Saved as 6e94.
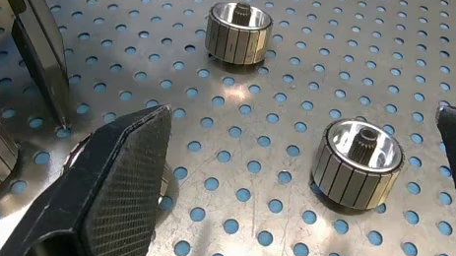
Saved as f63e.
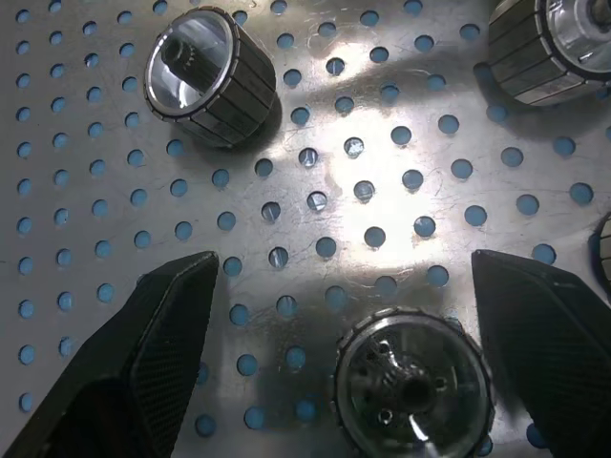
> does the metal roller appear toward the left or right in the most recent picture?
left
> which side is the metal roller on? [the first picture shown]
right
